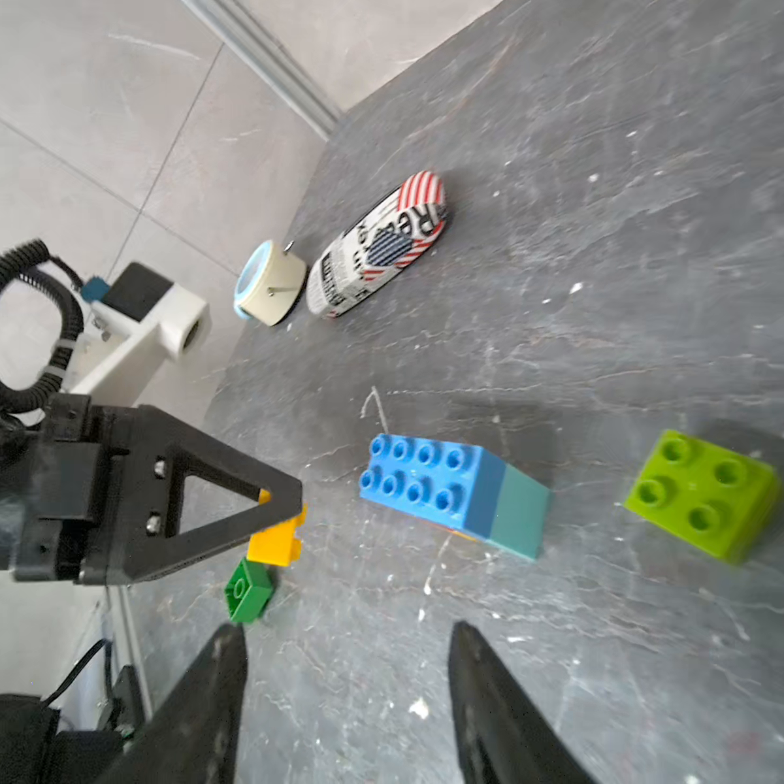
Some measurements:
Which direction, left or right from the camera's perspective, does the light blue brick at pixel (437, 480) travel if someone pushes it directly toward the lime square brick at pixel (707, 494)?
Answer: Right.
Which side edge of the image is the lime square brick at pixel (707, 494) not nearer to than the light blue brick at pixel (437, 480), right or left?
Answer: Left.
